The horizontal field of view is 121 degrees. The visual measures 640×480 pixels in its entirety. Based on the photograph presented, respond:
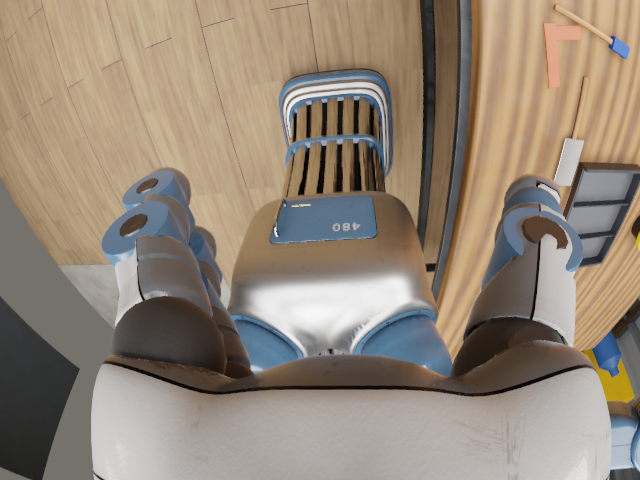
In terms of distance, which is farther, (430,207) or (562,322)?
(430,207)

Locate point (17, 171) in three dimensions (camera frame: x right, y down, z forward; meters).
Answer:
(-2.474, -0.560, 1.554)

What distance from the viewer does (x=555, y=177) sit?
0.525 meters

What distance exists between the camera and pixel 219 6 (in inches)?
38.76

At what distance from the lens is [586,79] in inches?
14.59

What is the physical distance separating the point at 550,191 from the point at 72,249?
310.1 centimetres

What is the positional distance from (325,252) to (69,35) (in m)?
1.832

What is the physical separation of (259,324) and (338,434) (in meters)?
0.479

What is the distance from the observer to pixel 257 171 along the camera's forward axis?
61.32 inches

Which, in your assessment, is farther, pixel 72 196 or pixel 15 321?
pixel 15 321

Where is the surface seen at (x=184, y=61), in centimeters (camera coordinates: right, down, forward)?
(-63.4, -83.5, 115.3)

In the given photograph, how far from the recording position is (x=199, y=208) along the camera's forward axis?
1.746m

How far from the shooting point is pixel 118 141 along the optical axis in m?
1.435

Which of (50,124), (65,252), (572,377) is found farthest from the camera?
(65,252)

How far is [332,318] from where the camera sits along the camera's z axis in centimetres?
46.9

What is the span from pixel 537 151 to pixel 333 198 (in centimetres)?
44.9

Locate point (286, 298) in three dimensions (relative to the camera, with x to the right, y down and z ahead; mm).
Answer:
(-52, 90, 461)

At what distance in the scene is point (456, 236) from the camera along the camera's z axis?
68.7 cm

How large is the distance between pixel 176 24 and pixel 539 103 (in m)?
1.418

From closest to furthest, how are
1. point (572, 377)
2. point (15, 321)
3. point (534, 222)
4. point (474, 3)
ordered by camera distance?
1. point (572, 377)
2. point (534, 222)
3. point (474, 3)
4. point (15, 321)

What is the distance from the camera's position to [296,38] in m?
1.091

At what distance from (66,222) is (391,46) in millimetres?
2628

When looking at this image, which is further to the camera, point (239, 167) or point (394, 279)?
point (239, 167)
